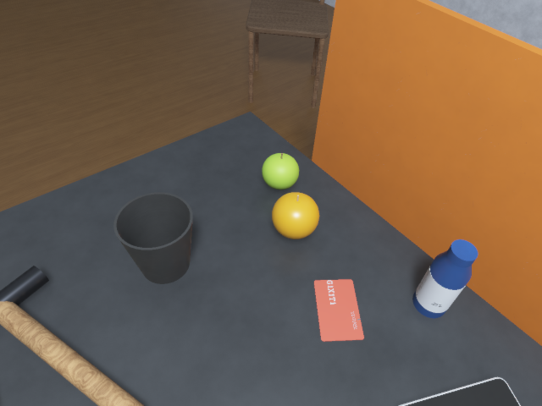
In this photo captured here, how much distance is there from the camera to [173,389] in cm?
44.6

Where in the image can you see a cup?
(157,229)

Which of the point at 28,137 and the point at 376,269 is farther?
the point at 28,137

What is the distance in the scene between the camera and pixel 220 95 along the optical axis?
2.463 meters

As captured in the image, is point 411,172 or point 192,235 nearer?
point 192,235

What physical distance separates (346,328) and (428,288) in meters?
0.113

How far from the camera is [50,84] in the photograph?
8.047 ft

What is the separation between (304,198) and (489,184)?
36.5cm

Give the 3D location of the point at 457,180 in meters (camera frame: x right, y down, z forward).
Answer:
(0.356, -0.043, 0.739)

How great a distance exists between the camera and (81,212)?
61.1 cm

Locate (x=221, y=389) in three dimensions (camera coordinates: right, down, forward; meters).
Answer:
(-0.054, 0.206, 0.446)

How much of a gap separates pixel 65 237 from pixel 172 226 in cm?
15.9

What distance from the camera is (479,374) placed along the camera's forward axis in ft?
1.520

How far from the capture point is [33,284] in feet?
1.660

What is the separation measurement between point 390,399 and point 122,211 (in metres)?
0.381

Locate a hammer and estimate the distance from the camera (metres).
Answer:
[37, 339], 0.454 metres

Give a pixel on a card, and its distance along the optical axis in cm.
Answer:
(338, 310), 51.4 cm

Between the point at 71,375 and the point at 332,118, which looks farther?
the point at 332,118

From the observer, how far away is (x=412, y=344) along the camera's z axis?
0.486 m

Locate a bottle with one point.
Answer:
[445,279]

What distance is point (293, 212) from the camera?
0.548 m
